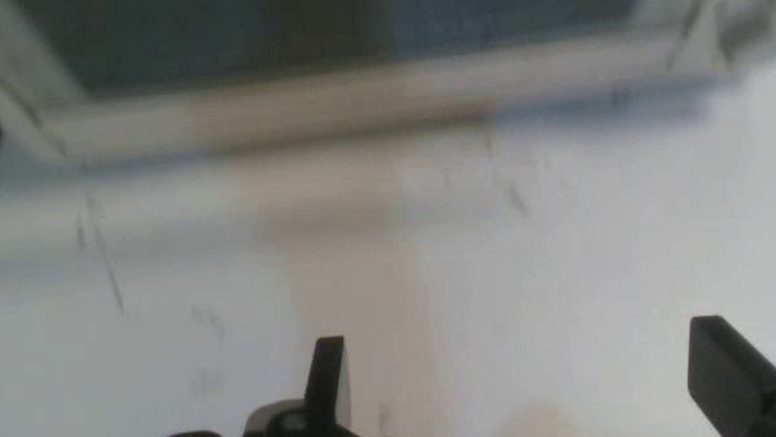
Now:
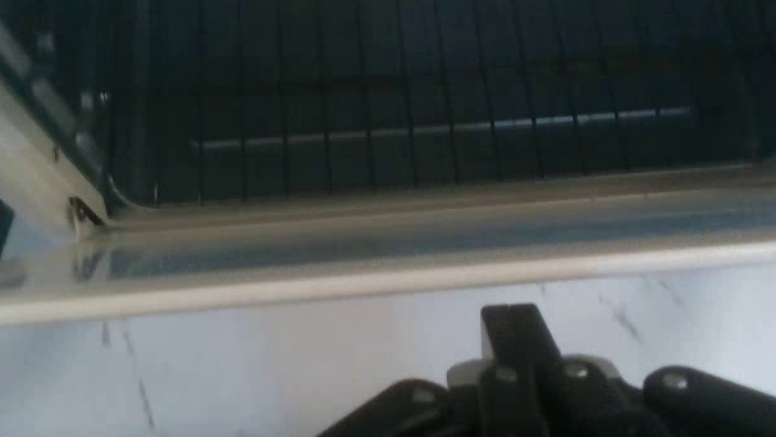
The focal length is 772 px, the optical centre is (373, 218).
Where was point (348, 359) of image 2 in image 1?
[280, 237]
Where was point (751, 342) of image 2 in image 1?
[620, 206]
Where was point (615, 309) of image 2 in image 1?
[505, 185]
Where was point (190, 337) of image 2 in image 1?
[147, 226]
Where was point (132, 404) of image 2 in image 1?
[101, 280]
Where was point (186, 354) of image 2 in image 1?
[144, 239]
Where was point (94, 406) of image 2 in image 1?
[69, 283]
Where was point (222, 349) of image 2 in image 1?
[174, 234]
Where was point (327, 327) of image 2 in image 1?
[261, 212]
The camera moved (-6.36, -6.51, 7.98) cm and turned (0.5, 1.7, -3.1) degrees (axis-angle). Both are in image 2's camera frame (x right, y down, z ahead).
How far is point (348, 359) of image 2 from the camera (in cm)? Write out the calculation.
In image 1: (280, 237)
Lens distortion: small
Corrected for the turn = (280, 237) rotated by (-0.5, -1.7, 3.1) degrees = (256, 238)
Disparity in y = 238 - 359 = -121 px
Pixels from centre = 238 - 218 = 20 px
Depth = (focal length · move down - pixels from centre · move ahead) / disparity = (772 · (-6.51) - 20 · 7.98) / (-121) = (-5025.72 - 159.6) / (-121) = -5185.32 / (-121) = 42.9 cm
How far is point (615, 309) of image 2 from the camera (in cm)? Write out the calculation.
In image 1: (505, 185)
Lens distortion: small
Corrected for the turn = (505, 185) rotated by (-0.5, -1.7, 3.1) degrees = (483, 198)
Disparity in x = 483 - 615 = -132 px
Pixels from centre = 483 - 373 = 110 px
Depth = (focal length · move right - pixels from centre · move ahead) / disparity = (772 · (-6.36) - 110 · 7.98) / (-132) = (-4909.92 - 877.8) / (-132) = -5787.72 / (-132) = 43.8 cm
